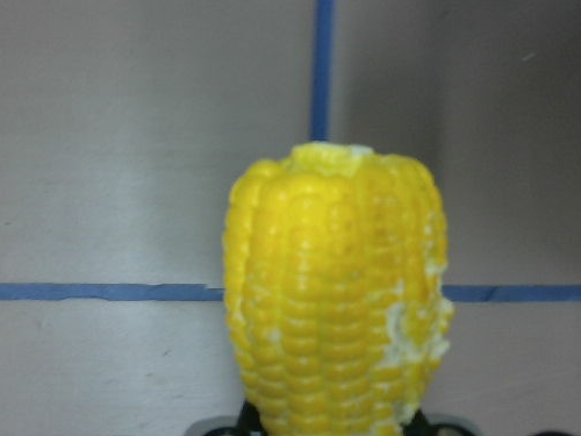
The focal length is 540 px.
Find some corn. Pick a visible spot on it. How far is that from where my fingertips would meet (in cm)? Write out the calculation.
Where the fingertips would meet: pixel (321, 393), depth: about 16.0 cm
Corn: pixel (335, 241), depth: about 11.1 cm
Forward = object depth - fingertip depth = 11.1 - 16.0 = -4.9 cm
Right of the fingertips: about -0.1 cm
Down from the fingertips: about -4.9 cm
Distance = sqrt(forward^2 + right^2 + down^2) = sqrt((-4.9)^2 + (-0.1)^2 + (-4.9)^2) = 6.9 cm
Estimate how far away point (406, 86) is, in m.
0.29
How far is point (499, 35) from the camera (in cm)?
28.6
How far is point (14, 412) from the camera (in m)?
0.32
